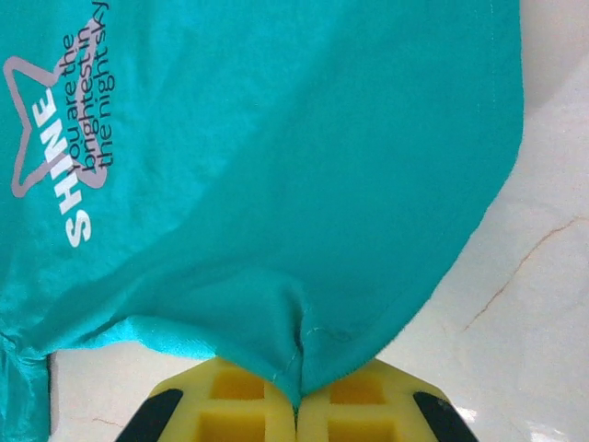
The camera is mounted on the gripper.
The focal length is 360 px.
What's the z-distance of the inside-out t-shirt at (x=276, y=138) from the camera?
216 millimeters.

Camera distance of pixel (x=543, y=357)?
167 millimeters.

Which one's further back, pixel (x=527, y=383) or pixel (x=131, y=87)?
Pixel (x=131, y=87).

